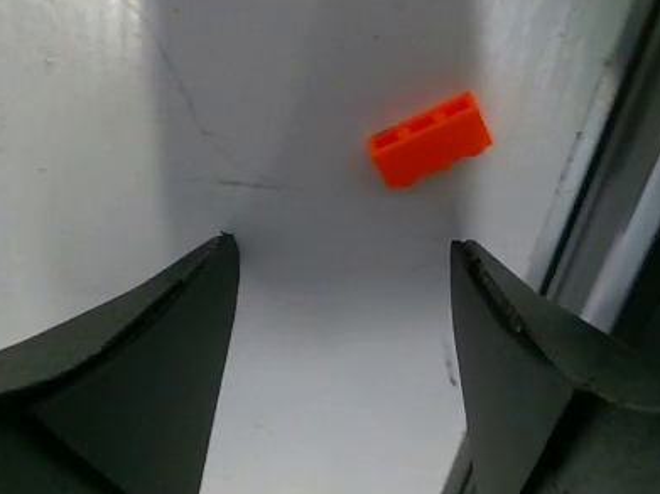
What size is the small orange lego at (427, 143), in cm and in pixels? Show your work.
Physical span ≈ 2.4 cm
Endpoints: (377, 167), (481, 119)
Span in pixels = √((481 - 377)² + (167 - 119)²) = 115 px
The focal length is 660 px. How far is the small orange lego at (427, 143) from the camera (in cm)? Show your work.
Depth = focal length · physical span / span in pixels = 660 · 2.4 / 115 = 13.8 cm
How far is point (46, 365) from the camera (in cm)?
7.7
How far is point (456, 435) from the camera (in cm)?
19.2
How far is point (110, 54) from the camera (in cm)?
12.5
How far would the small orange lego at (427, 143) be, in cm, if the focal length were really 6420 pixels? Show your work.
Depth = focal length · physical span / span in pixels = 6420 · 2.4 / 115 = 134.0 cm
